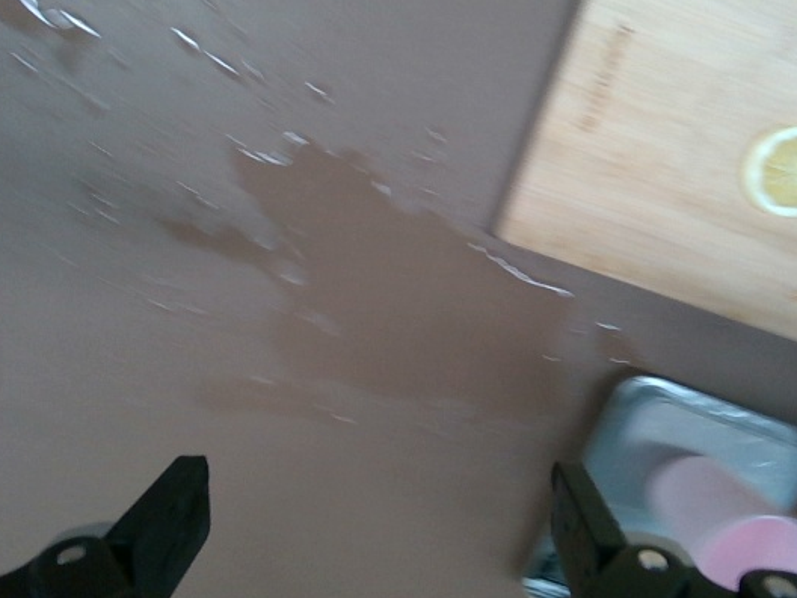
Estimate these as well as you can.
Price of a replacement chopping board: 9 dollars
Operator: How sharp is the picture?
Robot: It is a little soft and grainy, though the main shapes are clear.
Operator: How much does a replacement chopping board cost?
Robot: 9 dollars
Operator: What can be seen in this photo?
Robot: There is a spill of liquid, a wooden board, a lemon slice, a clear or silvery tray, a pink cup-like item and two black gripper fingers.
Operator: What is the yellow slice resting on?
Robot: The yellow slice is resting on the light wooden board.
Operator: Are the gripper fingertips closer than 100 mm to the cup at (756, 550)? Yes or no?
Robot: No
